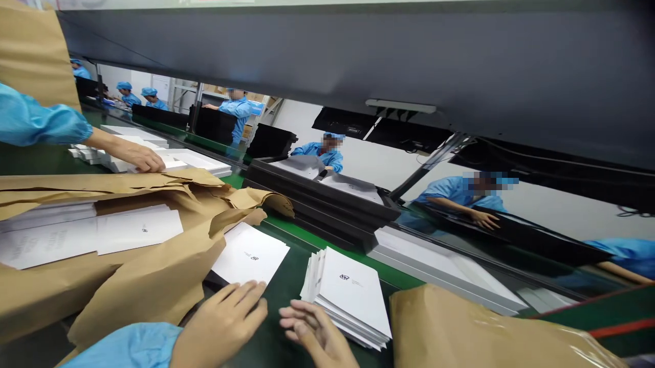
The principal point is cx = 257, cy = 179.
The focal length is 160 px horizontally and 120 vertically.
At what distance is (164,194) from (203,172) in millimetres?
156

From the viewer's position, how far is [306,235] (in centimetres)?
50.7

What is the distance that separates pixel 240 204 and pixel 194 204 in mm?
164

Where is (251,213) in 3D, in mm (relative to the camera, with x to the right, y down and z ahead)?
(-16, 112, 397)

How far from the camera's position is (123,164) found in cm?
47.2

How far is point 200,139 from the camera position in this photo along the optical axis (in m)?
1.94

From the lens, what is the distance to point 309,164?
2.060 feet

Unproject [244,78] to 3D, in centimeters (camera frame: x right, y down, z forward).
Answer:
(-11.0, -113.0, 132.9)

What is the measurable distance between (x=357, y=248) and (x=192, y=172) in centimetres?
61.9

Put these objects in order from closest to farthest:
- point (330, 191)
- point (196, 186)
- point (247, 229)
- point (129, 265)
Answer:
point (129, 265)
point (247, 229)
point (330, 191)
point (196, 186)

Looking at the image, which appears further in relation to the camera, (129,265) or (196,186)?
(196,186)

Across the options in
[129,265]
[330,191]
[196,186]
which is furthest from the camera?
[196,186]

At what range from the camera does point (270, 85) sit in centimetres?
122.4

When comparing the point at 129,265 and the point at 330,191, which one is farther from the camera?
the point at 330,191

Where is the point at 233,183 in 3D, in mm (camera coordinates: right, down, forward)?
(-120, 22, 790)

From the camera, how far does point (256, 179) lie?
551 millimetres

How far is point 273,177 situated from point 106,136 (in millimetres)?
438

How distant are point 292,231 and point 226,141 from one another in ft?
5.50

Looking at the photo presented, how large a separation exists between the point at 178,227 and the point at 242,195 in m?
0.20

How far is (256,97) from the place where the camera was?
91.72 inches

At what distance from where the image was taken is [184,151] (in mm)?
912

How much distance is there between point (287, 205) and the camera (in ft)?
1.59
